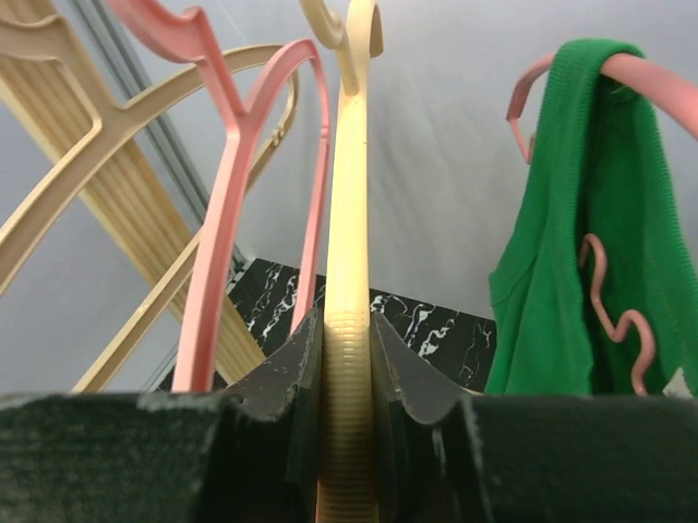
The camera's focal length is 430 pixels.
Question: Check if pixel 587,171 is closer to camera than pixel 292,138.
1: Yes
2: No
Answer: 1

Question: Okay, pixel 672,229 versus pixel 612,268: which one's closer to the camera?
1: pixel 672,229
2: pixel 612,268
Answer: 1

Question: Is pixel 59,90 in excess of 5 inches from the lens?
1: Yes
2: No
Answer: 1

